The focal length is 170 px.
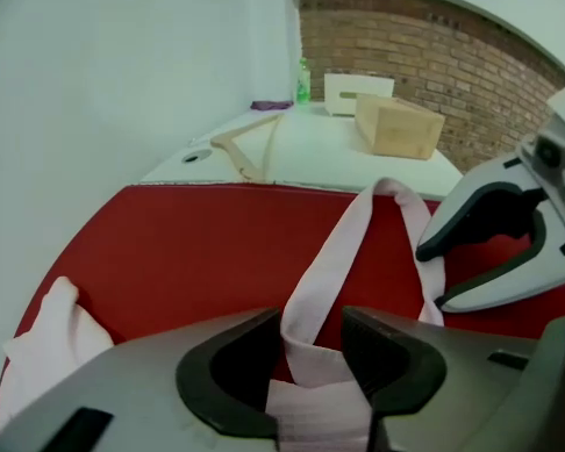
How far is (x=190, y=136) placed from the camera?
43.9 centimetres

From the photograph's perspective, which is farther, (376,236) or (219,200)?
(219,200)

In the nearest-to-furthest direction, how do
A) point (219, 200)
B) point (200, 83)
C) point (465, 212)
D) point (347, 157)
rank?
point (465, 212), point (219, 200), point (347, 157), point (200, 83)

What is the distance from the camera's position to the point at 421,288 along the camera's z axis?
105mm

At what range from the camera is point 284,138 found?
351 mm

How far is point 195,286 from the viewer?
0.132 metres

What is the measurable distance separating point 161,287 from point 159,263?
28 mm

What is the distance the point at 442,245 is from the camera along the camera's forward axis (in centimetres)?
10.4

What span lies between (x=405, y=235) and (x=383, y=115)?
0.641ft

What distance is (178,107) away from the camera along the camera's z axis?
1.245ft

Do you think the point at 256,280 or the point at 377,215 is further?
the point at 377,215

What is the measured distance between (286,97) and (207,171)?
0.710 m

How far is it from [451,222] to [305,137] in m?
0.322

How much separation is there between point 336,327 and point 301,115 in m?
0.597

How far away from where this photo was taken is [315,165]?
0.251 meters

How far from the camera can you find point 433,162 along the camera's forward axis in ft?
0.763

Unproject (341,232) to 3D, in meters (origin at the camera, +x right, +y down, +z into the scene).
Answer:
(0.052, 0.006, 0.149)

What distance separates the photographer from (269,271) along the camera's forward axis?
135 mm

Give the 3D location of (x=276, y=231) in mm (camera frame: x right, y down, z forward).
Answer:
(-6, 5, 164)

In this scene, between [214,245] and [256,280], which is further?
[214,245]

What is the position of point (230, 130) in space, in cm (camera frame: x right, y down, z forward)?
(-13.9, -24.4, 42.0)

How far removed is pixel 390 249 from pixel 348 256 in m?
0.039

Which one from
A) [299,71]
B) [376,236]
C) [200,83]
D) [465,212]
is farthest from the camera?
[299,71]
